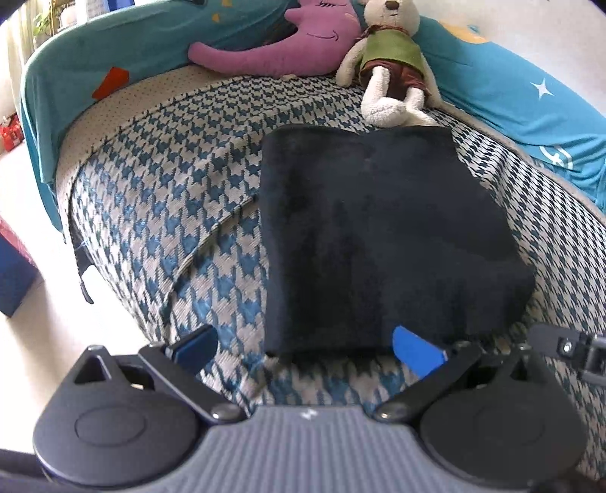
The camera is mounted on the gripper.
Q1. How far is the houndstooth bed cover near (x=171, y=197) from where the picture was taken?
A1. Maybe 210mm.

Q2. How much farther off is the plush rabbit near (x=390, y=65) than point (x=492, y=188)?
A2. by 73mm

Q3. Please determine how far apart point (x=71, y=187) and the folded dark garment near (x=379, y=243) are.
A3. That's roughly 342mm.

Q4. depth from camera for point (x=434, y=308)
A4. About 157mm from the camera.

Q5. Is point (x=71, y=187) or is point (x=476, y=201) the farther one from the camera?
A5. My answer is point (x=71, y=187).

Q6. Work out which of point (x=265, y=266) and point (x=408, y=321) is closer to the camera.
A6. Point (x=408, y=321), it seems.

